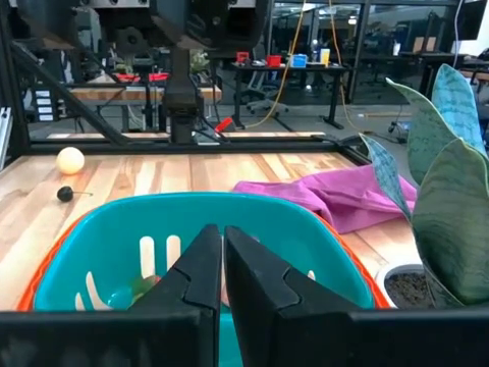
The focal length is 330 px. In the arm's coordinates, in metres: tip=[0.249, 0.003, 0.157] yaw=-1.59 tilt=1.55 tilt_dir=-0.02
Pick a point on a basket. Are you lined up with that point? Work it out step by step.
Basket: pixel (96, 249)
Where the gripper would land if lowered vertically: below the picture
Error right in the picture ~ -0.101 m
Error up in the picture ~ 0.162 m
Picture right, in the arm's axes = (cos(yaw), sin(yaw)) = (cos(-1.59), sin(-1.59)) = (-0.019, -1.000)
Picture up, in the arm's axes = (-sin(yaw), cos(yaw)) = (1.000, -0.019)
Move = error right * picture right + error up * picture up = -0.101 * (-0.019, -1.000) + 0.162 * (1.000, -0.019) = (0.164, 0.098) m
New position = tip + move = (0.249, 0.003) + (0.164, 0.098) = (0.413, 0.101) m
Length of the move = sqrt(0.164**2 + 0.098**2) = 0.191 m
Lined up (within 0.02 m)? 0.191 >= 0.02, so no
